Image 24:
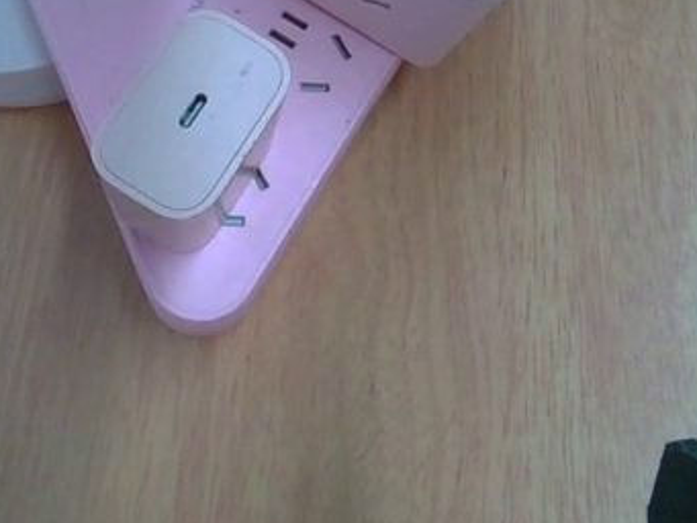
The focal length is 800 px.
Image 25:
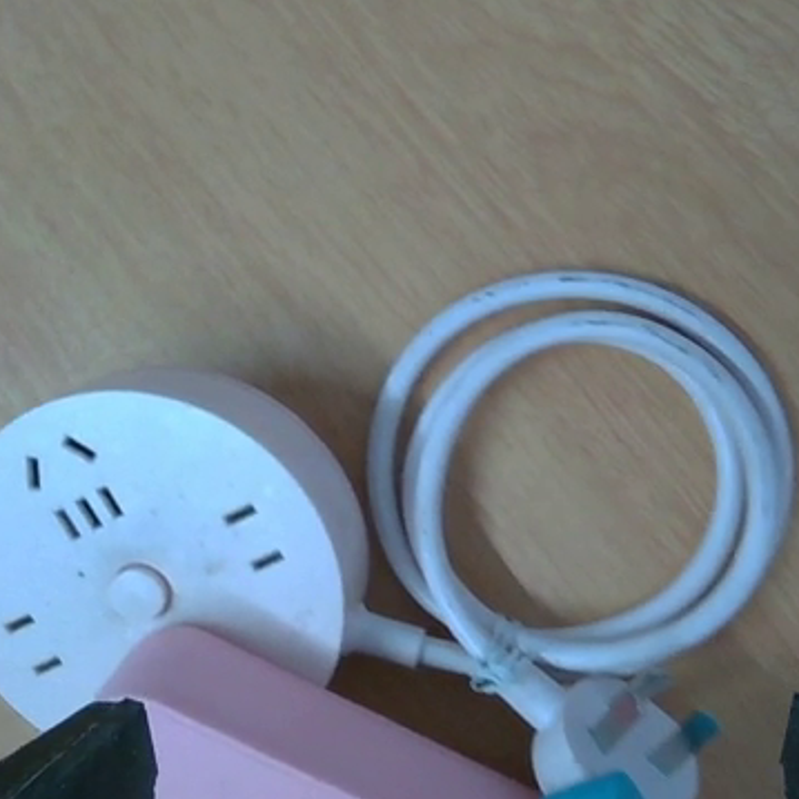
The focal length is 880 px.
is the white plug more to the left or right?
right

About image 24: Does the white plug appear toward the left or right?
left

